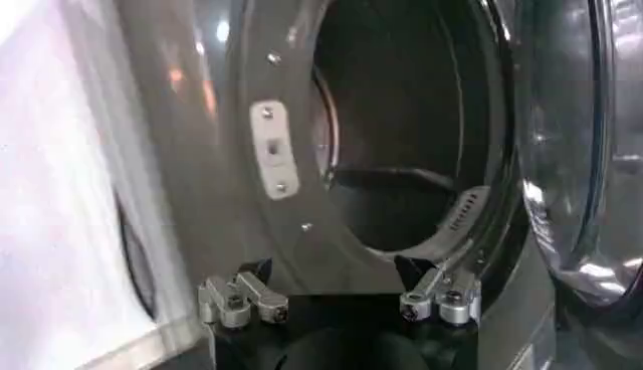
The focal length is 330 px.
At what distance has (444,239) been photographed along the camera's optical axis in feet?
1.674

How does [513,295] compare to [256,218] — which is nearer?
[256,218]

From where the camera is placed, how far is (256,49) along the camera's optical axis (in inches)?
10.35

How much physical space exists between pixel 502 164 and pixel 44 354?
104.7 centimetres

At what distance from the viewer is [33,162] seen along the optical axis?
0.724 meters

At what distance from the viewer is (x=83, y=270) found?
2.599ft

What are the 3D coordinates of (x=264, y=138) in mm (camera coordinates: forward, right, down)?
(275, -45, -39)

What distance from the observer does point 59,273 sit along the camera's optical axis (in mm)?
762

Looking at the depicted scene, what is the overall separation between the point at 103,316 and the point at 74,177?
351 millimetres

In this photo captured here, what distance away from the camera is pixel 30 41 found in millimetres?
716

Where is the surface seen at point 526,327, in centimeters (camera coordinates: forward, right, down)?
(58.1, 36.6, 25.1)

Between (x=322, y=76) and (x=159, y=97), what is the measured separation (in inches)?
33.76

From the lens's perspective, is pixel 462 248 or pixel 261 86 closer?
pixel 261 86

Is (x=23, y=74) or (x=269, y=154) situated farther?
(x=23, y=74)

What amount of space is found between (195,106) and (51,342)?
2.787ft

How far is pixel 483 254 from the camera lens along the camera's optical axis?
1.631 feet

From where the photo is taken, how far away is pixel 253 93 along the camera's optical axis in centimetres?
26.6
